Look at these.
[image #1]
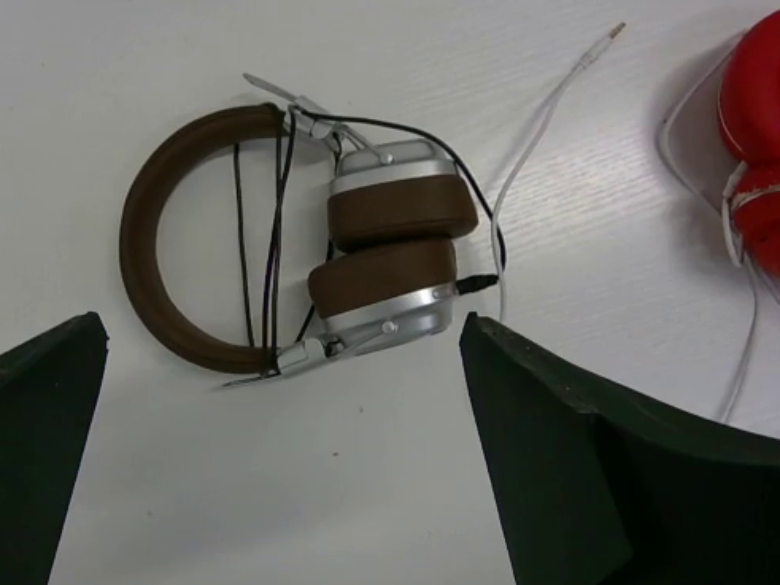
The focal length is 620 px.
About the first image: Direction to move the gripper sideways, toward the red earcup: right.
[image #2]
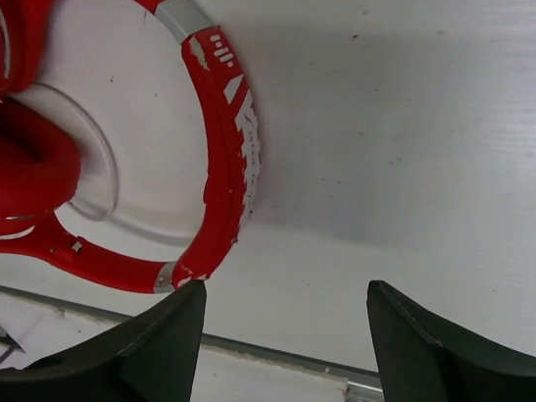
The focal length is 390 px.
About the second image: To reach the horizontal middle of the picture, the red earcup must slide right.
